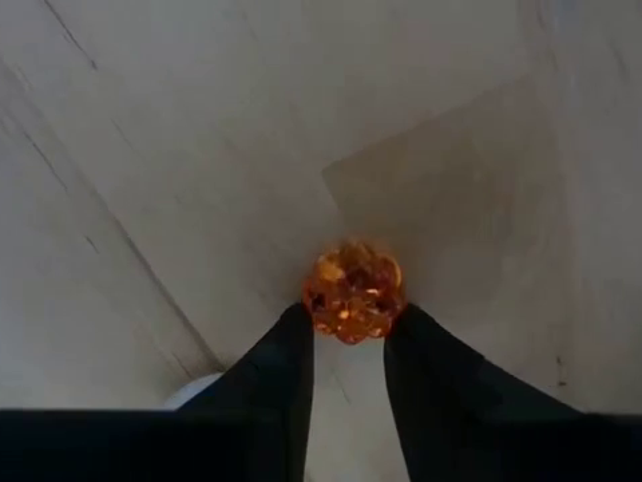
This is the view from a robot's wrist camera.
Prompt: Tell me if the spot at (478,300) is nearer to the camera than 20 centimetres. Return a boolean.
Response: true

